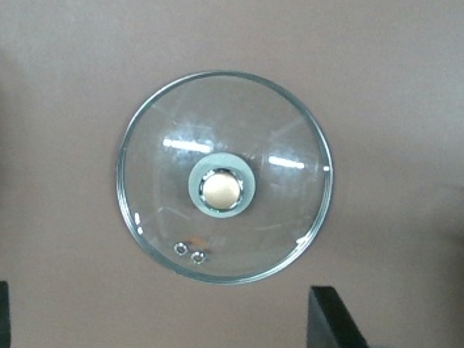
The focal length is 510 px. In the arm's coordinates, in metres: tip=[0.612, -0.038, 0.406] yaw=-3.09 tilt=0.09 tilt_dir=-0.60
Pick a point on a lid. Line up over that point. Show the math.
Lid: at (227, 167)
Where the gripper would land: (207, 169)
Offset right in the image ≈ 0.020 m
Offset up in the image ≈ 0.002 m
Image right, in the arm's axes = (cos(yaw), sin(yaw)) = (cos(-3.09), sin(-3.09)) = (-0.999, -0.052)
Image up, in the arm's axes = (-sin(yaw), cos(yaw)) = (0.052, -0.999)
Move = offset right * image right + offset up * image up = 0.020 * (-0.999, -0.052) + 0.002 * (0.052, -0.999) = (-0.020, -0.003) m
Goal = tip + move = (0.612, -0.038) + (-0.020, -0.003) = (0.592, -0.041) m
Length of the move = sqrt((-0.020)^2 + (-0.003)^2) = 0.02022 m
Lined up before the move (within 0.02 m)? 0.02022 >= 0.02, so no
